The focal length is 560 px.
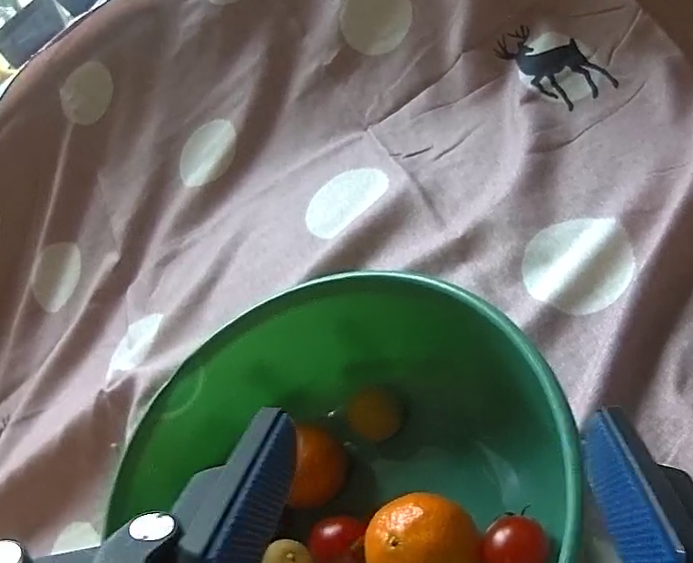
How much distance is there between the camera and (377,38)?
18.13 inches

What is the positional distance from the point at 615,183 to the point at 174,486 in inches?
11.95

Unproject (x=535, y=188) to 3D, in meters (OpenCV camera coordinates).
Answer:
(0.116, -0.058, 0.329)

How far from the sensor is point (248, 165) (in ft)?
1.60

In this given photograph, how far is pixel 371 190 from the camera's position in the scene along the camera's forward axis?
1.304 ft

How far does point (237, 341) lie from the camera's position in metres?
0.27

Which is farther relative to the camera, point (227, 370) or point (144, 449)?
point (227, 370)

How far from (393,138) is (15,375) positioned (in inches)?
16.79

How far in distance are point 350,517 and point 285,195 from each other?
0.905ft

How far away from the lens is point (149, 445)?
0.25 m

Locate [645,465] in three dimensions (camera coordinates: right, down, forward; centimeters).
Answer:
(5.1, 3.3, 8.4)

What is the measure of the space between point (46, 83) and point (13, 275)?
211mm

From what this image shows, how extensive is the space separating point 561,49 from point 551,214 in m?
0.17

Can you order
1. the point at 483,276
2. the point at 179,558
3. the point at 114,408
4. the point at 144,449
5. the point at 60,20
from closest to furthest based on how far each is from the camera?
the point at 179,558
the point at 144,449
the point at 483,276
the point at 114,408
the point at 60,20

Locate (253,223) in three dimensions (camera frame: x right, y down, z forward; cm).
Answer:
(-7.4, -4.5, 43.9)

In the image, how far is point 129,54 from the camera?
21.08 inches

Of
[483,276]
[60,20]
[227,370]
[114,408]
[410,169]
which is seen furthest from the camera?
[60,20]

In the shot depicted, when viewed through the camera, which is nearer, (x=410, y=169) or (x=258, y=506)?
(x=258, y=506)

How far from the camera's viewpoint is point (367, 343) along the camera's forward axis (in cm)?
26.8

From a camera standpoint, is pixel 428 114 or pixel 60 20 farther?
pixel 60 20

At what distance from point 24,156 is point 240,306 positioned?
361mm

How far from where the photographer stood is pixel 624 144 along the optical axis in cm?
33.2

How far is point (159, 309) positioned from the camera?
1.427ft
